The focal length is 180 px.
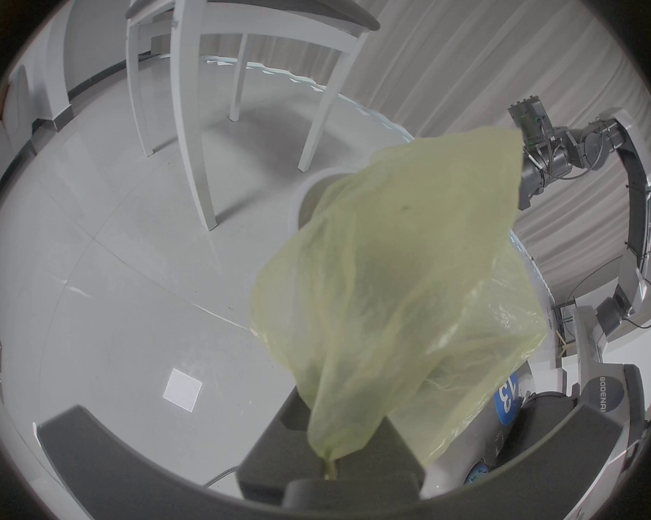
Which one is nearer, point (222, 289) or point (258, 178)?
point (222, 289)

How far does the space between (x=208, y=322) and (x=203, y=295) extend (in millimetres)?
53

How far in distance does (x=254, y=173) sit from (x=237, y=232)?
20.3 cm

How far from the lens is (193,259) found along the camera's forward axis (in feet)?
1.080

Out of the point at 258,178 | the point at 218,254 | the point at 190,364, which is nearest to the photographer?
the point at 190,364

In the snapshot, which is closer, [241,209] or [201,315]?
[201,315]

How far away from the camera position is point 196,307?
0.976 feet

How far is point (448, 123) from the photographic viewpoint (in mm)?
952

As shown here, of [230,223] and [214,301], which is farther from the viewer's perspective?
[230,223]

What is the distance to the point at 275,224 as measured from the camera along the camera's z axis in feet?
1.420

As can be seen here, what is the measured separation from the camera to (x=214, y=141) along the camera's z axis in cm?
47.6

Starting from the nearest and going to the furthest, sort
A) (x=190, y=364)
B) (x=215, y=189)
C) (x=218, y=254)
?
(x=190, y=364)
(x=218, y=254)
(x=215, y=189)

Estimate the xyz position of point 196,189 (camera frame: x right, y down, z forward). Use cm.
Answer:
(-21.7, -12.1, 26.1)

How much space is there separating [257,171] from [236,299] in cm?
36.4

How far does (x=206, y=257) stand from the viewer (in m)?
0.342

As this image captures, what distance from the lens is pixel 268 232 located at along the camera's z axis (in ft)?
1.366

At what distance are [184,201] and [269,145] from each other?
341mm

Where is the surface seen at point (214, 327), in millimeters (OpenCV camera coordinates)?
(-205, 124, 295)

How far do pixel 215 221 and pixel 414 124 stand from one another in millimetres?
1421

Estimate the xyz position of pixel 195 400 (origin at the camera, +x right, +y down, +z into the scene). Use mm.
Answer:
(-228, 244, 226)

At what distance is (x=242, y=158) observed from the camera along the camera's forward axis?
485 mm

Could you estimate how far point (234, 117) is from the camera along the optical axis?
21.03 inches

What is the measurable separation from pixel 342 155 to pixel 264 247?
1.698 ft
